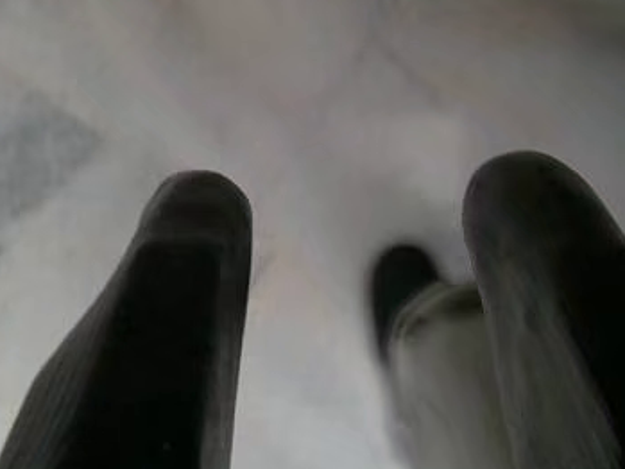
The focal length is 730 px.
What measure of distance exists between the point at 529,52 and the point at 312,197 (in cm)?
22.5

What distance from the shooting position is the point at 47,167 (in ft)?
2.085

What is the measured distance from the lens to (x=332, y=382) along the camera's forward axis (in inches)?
25.79

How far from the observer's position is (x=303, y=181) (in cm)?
63.3

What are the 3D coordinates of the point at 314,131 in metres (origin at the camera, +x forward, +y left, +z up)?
(0.627, -0.002, 0.089)

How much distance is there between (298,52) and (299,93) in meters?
0.035

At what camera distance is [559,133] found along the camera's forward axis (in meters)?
0.625

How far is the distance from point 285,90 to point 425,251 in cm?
18.5

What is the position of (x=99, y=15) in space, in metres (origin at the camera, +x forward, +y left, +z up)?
(0.616, 0.184, 0.190)

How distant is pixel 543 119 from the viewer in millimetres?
624

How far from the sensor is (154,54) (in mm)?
620

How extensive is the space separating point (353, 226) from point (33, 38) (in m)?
0.323

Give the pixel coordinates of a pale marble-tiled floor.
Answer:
(2,9)

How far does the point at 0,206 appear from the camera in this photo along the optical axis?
0.641 metres

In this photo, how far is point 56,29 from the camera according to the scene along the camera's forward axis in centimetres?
61.8
